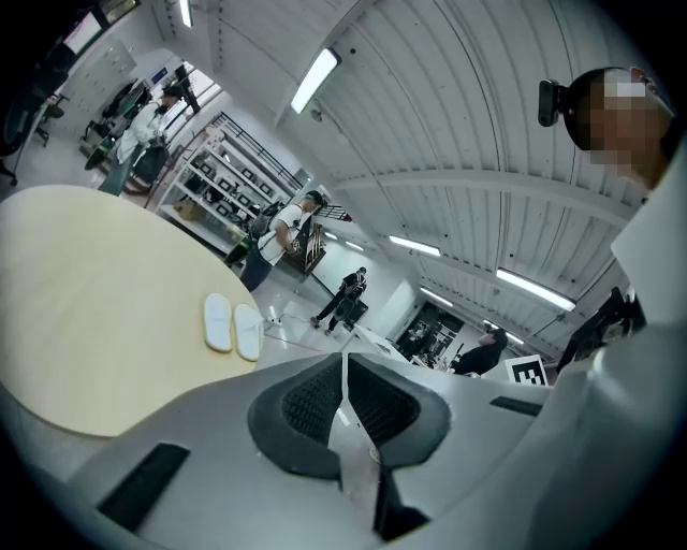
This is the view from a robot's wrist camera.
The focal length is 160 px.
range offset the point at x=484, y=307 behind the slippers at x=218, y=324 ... 358 cm.
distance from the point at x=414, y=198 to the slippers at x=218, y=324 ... 310 cm.
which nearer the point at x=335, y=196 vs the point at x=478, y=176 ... The point at x=478, y=176.
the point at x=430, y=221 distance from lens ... 282 cm.
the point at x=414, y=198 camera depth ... 259 cm.
